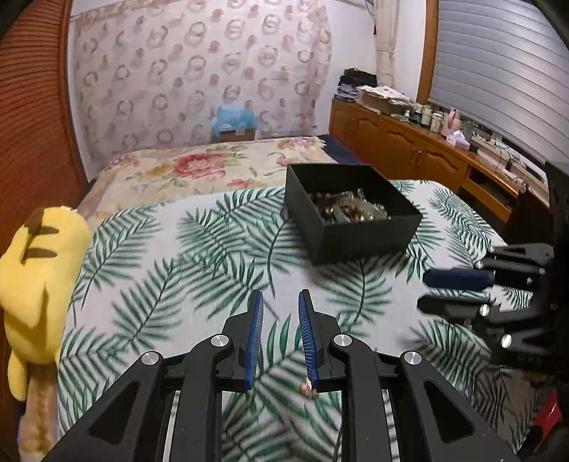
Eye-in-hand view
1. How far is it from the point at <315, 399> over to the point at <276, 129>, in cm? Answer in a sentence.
The distance from the point at <315, 399> to the point at <276, 129> is 221 cm.
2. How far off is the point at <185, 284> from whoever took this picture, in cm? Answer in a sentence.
From where the picture was taken, the point at <185, 284> is about 20 cm away.
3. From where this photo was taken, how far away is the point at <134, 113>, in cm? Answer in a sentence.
In this image, the depth of the point at <134, 113> is roughly 147 cm.
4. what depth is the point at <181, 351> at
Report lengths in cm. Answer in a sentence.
Looking through the camera, the point at <181, 351> is about 15 cm away.
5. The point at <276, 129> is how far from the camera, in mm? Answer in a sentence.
The camera is separated from the point at <276, 129> by 2048 mm.
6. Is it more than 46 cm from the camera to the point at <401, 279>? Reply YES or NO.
NO
